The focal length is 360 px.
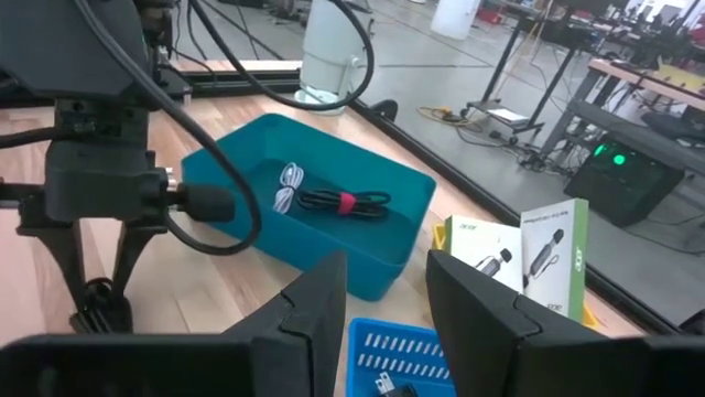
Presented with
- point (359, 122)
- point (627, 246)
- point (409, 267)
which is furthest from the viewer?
point (627, 246)

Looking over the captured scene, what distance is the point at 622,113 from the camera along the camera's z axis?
2.633m

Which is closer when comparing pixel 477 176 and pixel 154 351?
pixel 154 351

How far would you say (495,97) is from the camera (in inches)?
138.29

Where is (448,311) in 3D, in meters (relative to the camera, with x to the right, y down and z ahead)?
(0.024, 0.027, 0.088)

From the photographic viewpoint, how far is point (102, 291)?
28.8cm

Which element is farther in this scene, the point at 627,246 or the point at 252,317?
the point at 627,246

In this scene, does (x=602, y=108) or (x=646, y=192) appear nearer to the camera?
(x=646, y=192)

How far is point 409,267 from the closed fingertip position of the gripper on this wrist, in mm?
325

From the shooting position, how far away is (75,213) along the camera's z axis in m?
0.207

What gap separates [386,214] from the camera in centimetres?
48.1

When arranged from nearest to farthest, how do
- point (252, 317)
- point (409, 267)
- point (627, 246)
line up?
point (252, 317), point (409, 267), point (627, 246)

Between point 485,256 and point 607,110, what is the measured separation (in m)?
2.899

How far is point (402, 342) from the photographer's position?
0.284 metres

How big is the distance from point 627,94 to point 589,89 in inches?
11.34

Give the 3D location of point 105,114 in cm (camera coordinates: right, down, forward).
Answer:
(-15.4, -5.4, 22.0)

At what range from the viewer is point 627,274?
1949 mm

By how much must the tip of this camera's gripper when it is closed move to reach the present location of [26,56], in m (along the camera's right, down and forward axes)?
(-0.163, -0.086, 0.057)

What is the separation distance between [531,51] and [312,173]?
11.393 ft

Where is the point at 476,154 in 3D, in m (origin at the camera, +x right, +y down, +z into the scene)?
(0.959, -0.366, 2.791)

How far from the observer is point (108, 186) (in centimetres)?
21.0

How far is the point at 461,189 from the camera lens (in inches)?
23.60

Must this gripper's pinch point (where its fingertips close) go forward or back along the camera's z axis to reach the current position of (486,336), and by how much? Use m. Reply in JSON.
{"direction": "back", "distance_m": 0.039}

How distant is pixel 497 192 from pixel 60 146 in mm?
2487

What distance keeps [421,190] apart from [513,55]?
3.344m

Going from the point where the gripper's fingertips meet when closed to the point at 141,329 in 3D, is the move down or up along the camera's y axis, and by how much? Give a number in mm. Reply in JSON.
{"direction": "down", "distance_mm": 85}

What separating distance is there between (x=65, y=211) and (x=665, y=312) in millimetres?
2383
